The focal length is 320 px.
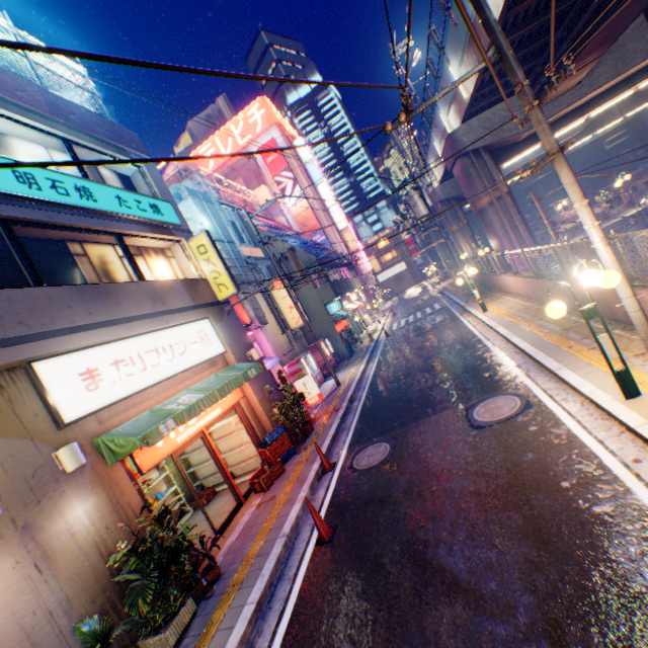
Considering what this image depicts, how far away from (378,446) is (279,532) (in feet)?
10.5

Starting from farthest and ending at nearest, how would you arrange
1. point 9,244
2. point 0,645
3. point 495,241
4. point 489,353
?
point 495,241
point 489,353
point 9,244
point 0,645

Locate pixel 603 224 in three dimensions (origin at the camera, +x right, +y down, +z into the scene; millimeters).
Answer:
(18199, -6483, 21062)

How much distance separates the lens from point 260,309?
57.5 ft

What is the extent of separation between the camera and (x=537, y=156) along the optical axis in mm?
29781

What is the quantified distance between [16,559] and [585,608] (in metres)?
7.23

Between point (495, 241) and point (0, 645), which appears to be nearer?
point (0, 645)

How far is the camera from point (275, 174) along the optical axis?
43.3 meters

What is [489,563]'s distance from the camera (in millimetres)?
4133

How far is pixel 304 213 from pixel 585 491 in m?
42.9

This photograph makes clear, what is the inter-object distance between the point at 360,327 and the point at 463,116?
20.2 meters

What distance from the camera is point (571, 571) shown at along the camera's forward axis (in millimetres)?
3582

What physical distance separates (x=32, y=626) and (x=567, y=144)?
11.0 m

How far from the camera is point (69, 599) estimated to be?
4.98m

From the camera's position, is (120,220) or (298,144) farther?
(298,144)

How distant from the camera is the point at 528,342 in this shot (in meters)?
9.51

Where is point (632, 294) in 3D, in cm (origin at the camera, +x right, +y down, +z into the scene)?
(544, -53, 572)

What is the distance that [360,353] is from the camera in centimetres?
2184

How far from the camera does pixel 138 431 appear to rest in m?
6.57

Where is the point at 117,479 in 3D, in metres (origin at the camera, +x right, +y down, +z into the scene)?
(-4.05, 3.05, 6.37)

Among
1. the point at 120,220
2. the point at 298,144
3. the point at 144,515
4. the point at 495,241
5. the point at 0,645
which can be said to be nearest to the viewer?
the point at 0,645

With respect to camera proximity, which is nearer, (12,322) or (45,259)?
(12,322)

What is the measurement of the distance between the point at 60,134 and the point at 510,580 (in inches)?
533
